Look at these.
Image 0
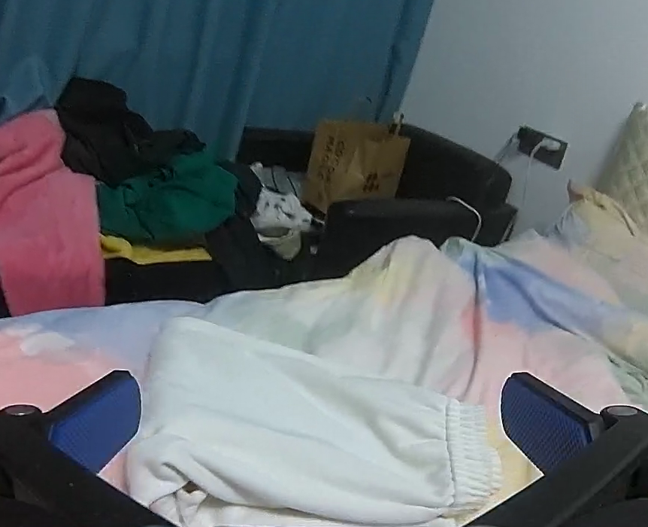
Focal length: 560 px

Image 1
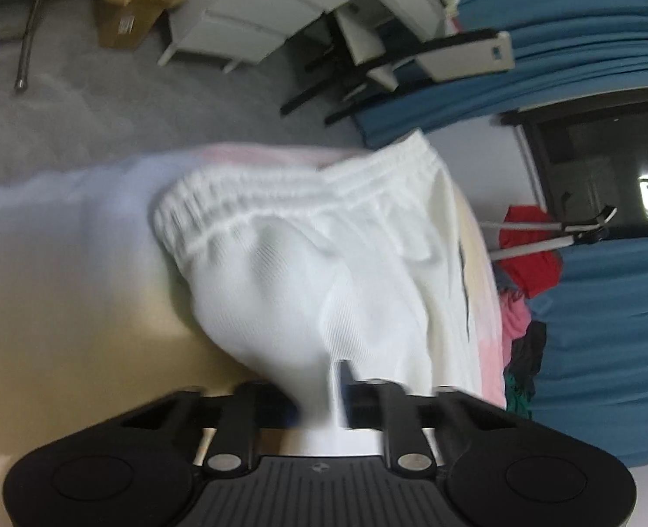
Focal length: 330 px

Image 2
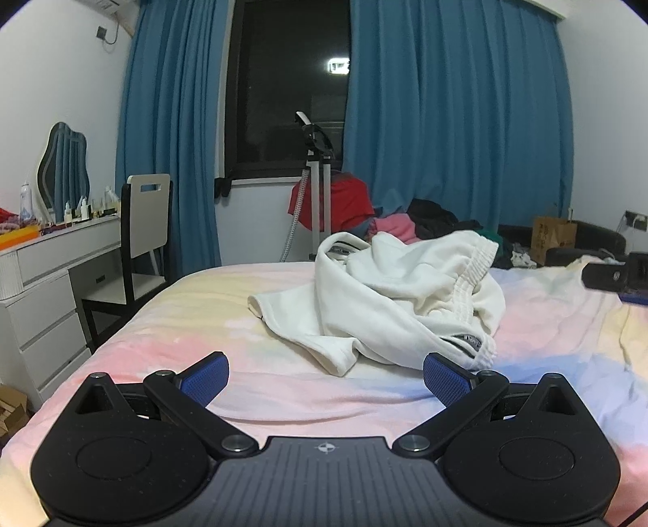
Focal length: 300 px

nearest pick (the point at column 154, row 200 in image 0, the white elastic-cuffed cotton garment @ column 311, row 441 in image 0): the white elastic-cuffed cotton garment @ column 311, row 441 in image 0
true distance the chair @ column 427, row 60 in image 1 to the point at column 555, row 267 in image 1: 1.03 m
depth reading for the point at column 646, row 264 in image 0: 1.14 m
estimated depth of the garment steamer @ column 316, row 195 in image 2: 1.25 m
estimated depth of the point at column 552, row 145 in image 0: 1.59 m
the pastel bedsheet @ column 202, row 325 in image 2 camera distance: 0.48 m
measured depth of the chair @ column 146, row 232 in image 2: 1.24 m
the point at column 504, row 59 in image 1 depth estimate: 0.96 m
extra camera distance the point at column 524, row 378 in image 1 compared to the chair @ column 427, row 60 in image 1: 0.36 m
